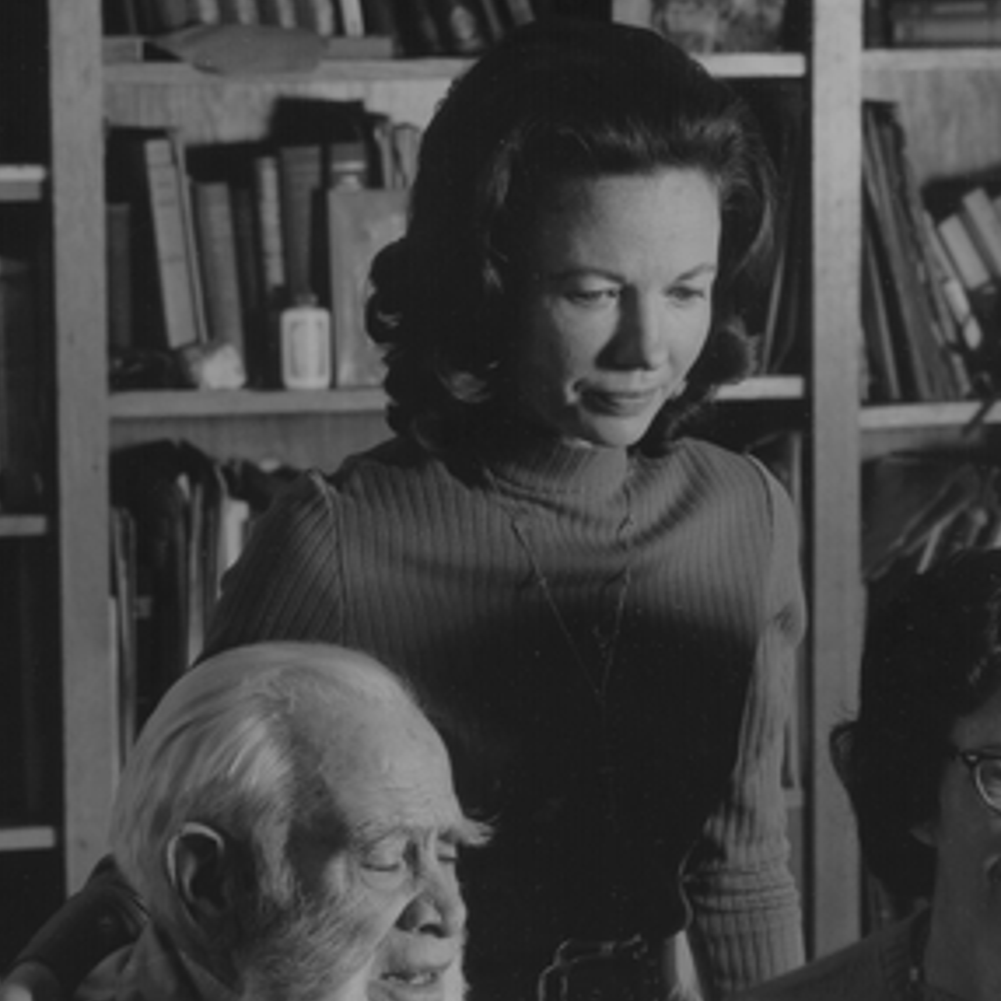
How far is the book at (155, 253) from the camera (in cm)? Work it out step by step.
Opposite edges: (139, 128), (174, 352)
Real span: about 23.1 cm
Span in the image = sqrt((174 - 139)^2 + (352 - 128)^2) = 227 px
Focal length: about 2490 px
Depth = focal length * real span / span in the image = 2490 * 23.1 / 227 = 253.4 cm
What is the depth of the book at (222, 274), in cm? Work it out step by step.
Opposite edges: (223, 181), (242, 367)
Real span: about 19.2 cm
Span in the image = sqrt((242 - 223)^2 + (367 - 181)^2) = 187 px
Depth = focal length * real span / span in the image = 2490 * 19.2 / 187 = 255.7 cm
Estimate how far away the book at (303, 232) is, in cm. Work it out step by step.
Opposite edges: (300, 145), (300, 300)
Real span: about 16.1 cm
Span in the image = 300 - 145 = 155 px
Depth = focal length * real span / span in the image = 2490 * 16.1 / 155 = 258.6 cm
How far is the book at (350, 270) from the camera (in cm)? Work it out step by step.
Opposite edges: (366, 187), (366, 388)
Real span: about 20.7 cm
Span in the image = 388 - 187 = 201 px
Depth = focal length * real span / span in the image = 2490 * 20.7 / 201 = 256.4 cm
